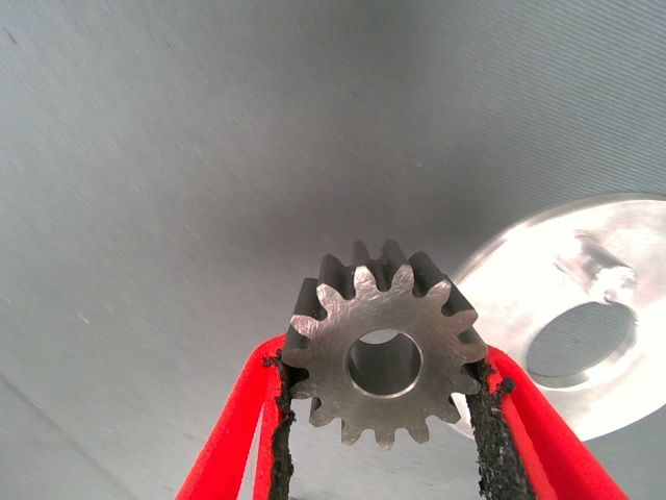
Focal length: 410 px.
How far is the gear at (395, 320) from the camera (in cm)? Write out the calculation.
Actual size ~ 4.2 cm
Edge pixels: (359, 437), (416, 253)
Size in the image = sqrt((416 - 359)**2 + (437 - 253)**2) = 193 px
Depth = focal length * actual size / size in the image = 410 * 4.2 / 193 = 8.9 cm
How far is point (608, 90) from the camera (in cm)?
12.4
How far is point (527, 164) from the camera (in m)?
0.13
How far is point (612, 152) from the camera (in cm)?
13.4
